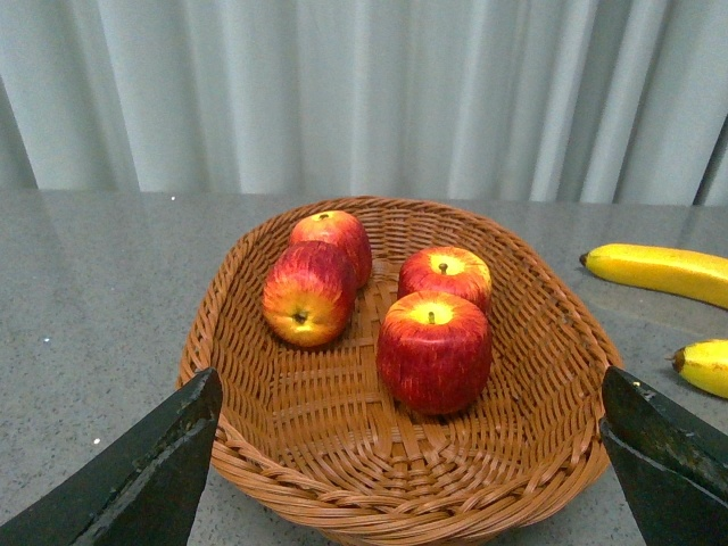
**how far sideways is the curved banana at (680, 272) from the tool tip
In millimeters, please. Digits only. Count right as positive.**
+286

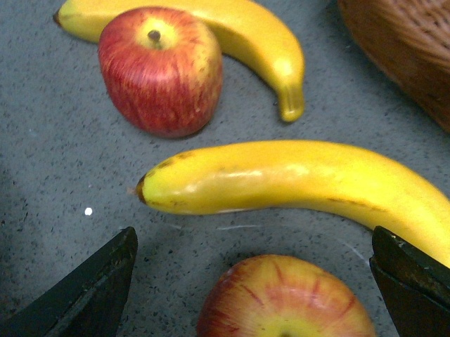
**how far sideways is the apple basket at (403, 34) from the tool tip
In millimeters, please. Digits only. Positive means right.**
+105

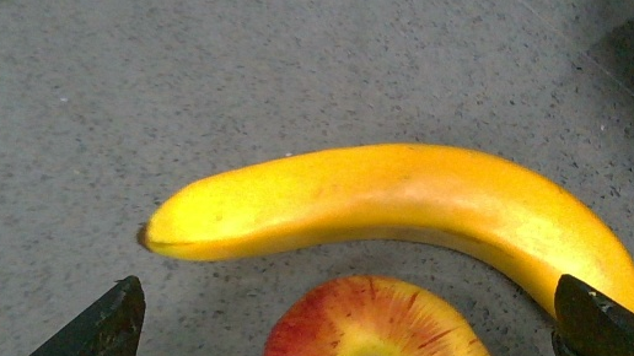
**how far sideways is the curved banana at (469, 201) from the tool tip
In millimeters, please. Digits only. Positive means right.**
+54

